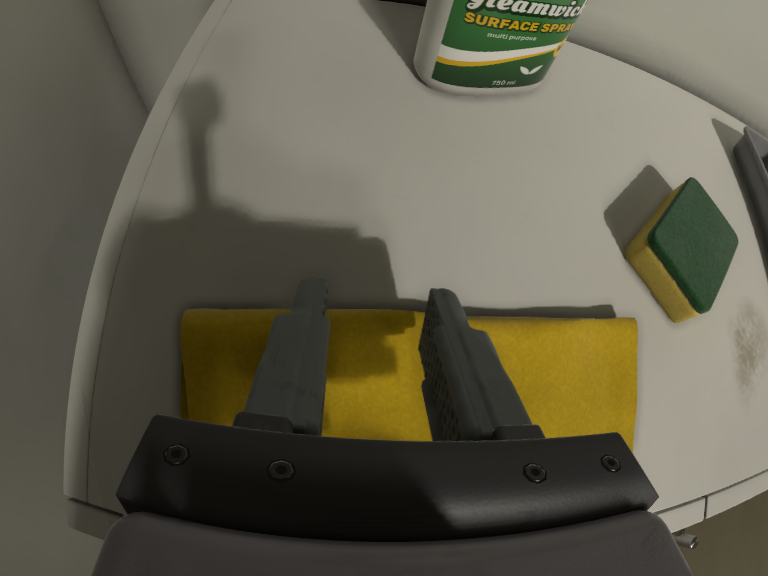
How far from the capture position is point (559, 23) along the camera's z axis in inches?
7.50

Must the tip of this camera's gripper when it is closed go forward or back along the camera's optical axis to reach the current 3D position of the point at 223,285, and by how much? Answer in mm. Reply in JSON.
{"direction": "forward", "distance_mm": 36}

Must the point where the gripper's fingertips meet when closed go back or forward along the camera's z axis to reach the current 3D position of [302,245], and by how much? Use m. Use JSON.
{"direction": "forward", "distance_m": 0.047}

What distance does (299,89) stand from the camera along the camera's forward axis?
0.775 feet

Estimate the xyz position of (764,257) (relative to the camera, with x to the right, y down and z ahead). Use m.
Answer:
(0.371, -0.030, 0.254)

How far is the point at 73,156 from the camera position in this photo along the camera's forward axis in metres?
0.290

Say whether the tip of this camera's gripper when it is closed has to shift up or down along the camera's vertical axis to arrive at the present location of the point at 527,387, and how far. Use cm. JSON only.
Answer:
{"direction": "down", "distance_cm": 3.9}

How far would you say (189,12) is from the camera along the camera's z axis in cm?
29.0

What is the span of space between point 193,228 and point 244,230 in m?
0.030

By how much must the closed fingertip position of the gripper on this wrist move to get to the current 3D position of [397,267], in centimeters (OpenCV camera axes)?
(1.0, -2.1, 5.0)

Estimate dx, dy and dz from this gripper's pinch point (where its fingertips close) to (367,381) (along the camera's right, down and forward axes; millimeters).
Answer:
(-4, 31, 19)

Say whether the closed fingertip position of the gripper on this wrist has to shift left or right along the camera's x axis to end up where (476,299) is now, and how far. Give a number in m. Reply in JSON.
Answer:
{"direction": "right", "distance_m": 0.052}

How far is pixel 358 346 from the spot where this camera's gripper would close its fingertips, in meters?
0.026

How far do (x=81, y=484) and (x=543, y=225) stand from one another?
0.990 ft

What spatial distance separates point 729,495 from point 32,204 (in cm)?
61.1

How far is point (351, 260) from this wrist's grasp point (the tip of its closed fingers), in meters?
0.055

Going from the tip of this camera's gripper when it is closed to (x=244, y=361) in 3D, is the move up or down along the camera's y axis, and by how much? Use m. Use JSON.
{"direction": "down", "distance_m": 0.022}

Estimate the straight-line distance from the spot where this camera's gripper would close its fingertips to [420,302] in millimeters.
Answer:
50

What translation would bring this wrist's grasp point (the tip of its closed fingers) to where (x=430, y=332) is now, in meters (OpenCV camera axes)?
(0.020, 0.006, -0.014)

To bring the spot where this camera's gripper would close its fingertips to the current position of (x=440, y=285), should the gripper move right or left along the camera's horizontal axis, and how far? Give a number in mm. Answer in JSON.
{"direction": "right", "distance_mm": 33}
